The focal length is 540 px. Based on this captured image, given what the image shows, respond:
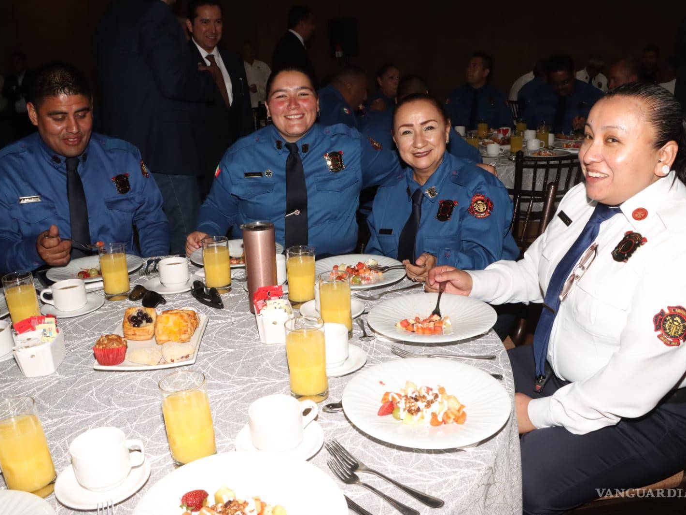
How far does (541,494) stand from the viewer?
1461 mm

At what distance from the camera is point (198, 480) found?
94cm

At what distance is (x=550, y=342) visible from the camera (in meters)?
1.71

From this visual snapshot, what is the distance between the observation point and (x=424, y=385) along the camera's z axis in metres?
1.25

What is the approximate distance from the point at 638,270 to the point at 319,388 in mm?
920

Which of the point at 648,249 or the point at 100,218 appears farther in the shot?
the point at 100,218

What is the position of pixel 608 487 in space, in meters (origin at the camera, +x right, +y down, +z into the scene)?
(0.72, 0.62, 1.47)

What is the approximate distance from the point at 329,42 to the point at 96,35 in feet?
25.5

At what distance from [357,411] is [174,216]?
2999mm

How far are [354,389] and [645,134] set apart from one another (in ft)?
3.45

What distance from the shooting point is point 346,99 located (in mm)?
5001

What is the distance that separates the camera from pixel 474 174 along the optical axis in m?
2.38

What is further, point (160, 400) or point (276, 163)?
point (276, 163)

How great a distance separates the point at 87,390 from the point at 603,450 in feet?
4.42

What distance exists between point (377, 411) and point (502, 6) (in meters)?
10.5

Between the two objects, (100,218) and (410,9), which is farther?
(410,9)

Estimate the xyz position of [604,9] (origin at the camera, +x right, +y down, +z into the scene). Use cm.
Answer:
(443, -420, 920)

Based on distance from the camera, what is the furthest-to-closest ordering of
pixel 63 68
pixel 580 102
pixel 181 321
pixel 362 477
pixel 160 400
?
pixel 580 102
pixel 63 68
pixel 181 321
pixel 160 400
pixel 362 477

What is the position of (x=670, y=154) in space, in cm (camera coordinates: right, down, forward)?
(91, -28, 150)

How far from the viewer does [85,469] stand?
93 cm

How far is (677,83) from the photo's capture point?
599 cm

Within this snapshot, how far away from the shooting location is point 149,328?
4.98ft

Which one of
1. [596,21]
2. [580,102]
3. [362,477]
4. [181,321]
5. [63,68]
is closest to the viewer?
[362,477]
